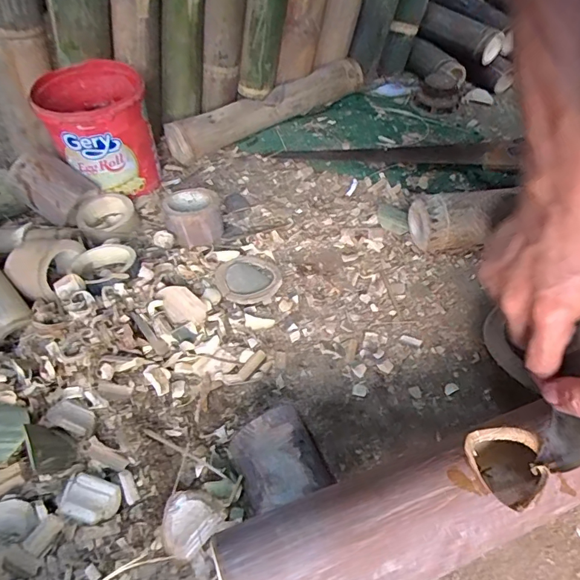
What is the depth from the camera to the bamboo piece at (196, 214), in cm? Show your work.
Opposite edges: (163, 217), (222, 217)
Real span across the view ≈ 8.0 cm
Span in the image = 222 - 163 = 59 px
Focal length ≈ 440 px
Depth = focal length · real span / span in the image = 440 · 8.0 / 59 = 59.7 cm
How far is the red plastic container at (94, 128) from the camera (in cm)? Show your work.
Opposite edges: (103, 58), (104, 191)
Real span across the view ≈ 19.3 cm
Span in the image = √((104 - 103)² + (191 - 58)²) = 133 px
Depth = focal length · real span / span in the image = 440 · 19.3 / 133 = 63.8 cm
